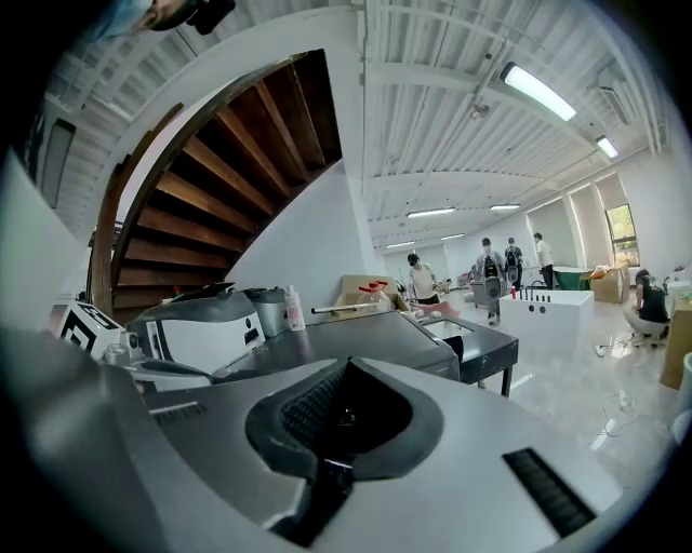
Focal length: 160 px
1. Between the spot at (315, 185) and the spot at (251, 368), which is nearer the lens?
The spot at (251, 368)
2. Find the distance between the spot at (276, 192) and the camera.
1.56 metres
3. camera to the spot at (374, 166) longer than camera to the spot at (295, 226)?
Yes
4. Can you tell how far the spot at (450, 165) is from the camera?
2.18 metres
